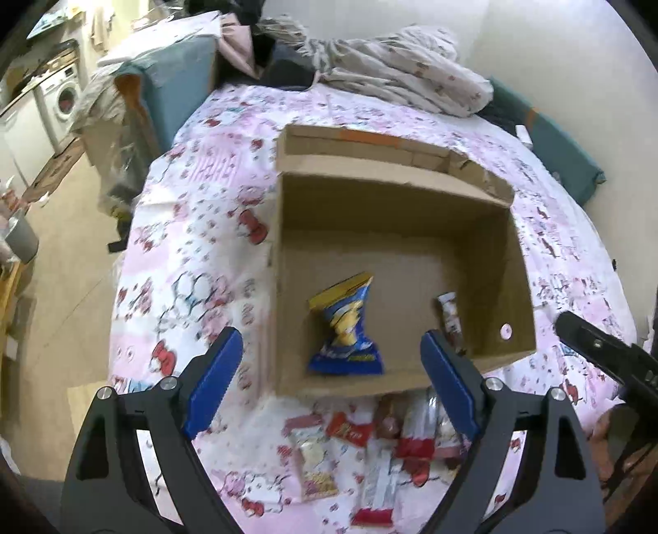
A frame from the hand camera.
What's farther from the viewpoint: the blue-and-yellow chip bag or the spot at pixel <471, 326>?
The spot at pixel <471, 326>.
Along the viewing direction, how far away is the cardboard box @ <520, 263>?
240 mm.
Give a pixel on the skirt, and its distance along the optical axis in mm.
Not in the image.
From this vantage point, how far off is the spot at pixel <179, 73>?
344 mm.
